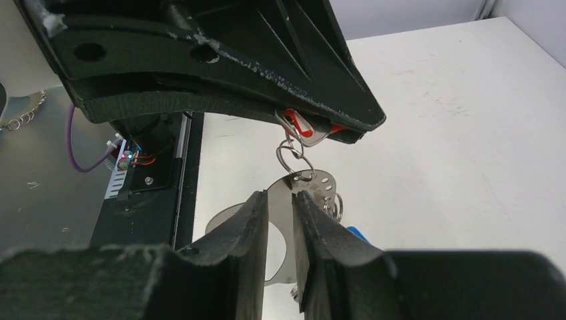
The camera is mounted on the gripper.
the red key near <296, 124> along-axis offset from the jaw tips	0.4 in
